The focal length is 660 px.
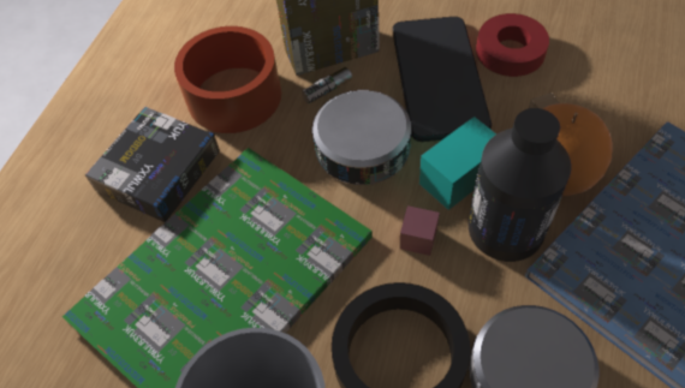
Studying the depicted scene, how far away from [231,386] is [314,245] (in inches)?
5.46

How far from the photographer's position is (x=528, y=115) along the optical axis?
0.44 metres

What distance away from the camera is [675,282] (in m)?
0.50

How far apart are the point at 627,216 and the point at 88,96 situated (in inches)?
20.03

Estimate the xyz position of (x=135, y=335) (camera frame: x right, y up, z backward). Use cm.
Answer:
(-15.7, -10.7, -50.1)

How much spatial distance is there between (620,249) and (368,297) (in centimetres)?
20.4

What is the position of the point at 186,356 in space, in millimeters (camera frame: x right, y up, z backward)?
(-115, -120, -490)

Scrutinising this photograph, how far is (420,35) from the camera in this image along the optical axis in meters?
0.67

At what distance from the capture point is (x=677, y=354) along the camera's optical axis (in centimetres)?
46.6

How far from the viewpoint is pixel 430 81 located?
63.1 cm

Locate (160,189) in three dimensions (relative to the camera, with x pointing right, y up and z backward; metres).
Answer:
(-0.152, 0.004, -0.556)

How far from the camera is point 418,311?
506 mm

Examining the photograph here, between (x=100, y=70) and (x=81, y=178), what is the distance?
5.26 inches

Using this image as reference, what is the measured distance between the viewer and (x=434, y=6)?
70.0cm

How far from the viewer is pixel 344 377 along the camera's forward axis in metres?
0.46

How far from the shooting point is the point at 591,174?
0.52m
